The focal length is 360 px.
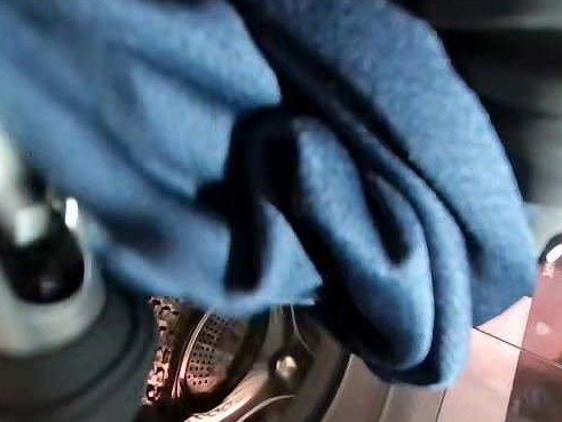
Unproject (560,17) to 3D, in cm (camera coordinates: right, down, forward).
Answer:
(4.3, -3.0, 5.3)

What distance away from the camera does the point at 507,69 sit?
64 millimetres

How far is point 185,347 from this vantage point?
70.0cm

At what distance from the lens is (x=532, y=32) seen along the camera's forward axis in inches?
2.28

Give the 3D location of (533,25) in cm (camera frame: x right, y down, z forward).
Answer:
(4.0, -3.0, 5.5)

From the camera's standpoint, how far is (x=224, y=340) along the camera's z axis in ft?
2.344

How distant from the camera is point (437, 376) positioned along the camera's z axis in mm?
71

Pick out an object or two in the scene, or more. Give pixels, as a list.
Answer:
- blue garment (266, 142)
- steel drum (210, 347)

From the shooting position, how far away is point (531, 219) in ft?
0.263

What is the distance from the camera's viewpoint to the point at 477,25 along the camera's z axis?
0.239ft

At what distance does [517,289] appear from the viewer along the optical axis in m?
0.076
